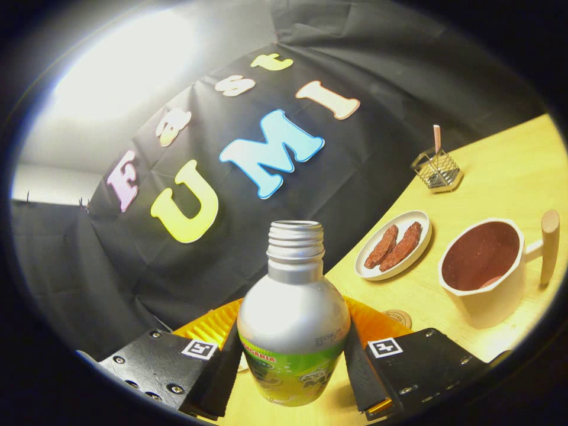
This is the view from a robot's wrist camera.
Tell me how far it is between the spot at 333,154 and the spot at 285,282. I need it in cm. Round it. 67 centimetres
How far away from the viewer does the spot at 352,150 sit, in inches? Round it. 26 inches
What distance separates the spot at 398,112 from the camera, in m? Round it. 0.66 metres
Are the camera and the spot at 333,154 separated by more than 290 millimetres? yes
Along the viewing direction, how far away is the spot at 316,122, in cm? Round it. 68 centimetres
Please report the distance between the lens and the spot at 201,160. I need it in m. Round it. 0.73 metres
